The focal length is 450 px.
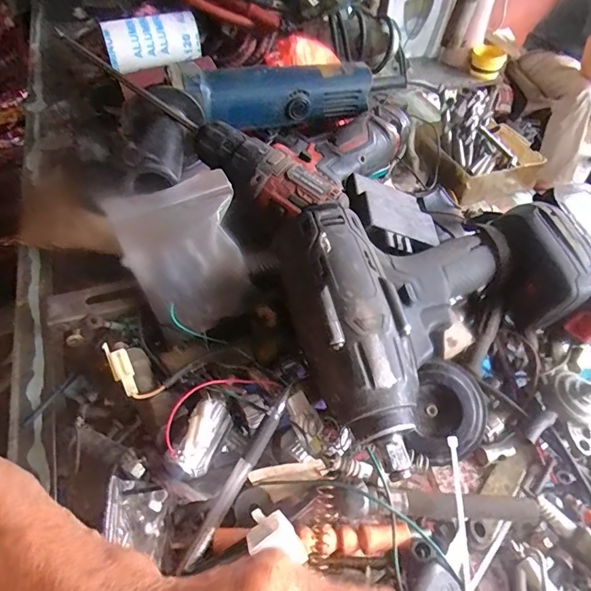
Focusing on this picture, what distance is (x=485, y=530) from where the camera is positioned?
0.28 metres

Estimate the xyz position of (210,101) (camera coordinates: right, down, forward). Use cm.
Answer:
(-8.4, -19.1, 43.4)

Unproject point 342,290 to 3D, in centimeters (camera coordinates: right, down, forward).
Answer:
(2.9, -0.3, 28.0)

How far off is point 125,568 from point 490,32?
229.2 cm

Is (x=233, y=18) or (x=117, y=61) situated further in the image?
(x=233, y=18)

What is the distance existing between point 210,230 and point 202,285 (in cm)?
4.1

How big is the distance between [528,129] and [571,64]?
391mm

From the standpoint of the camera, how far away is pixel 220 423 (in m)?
0.29

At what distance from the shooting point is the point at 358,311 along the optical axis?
0.27m

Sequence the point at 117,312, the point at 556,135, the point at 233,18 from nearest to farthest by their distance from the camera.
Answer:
the point at 117,312 → the point at 233,18 → the point at 556,135

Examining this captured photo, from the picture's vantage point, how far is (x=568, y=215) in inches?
13.65

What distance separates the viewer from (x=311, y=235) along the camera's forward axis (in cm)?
30.4

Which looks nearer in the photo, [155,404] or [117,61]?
[155,404]

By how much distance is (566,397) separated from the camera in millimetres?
316

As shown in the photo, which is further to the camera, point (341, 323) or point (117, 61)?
point (117, 61)

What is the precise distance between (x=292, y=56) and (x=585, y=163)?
2287 millimetres

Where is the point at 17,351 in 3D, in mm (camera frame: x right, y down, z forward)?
(-225, 45, 359)

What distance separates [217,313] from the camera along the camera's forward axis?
0.33 m

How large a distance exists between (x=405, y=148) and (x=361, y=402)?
352 mm

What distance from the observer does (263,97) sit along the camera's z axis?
0.45m

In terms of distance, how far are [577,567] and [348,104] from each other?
424 mm

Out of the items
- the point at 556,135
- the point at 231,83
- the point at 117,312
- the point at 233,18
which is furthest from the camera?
the point at 556,135

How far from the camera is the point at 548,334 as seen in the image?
14.97 inches
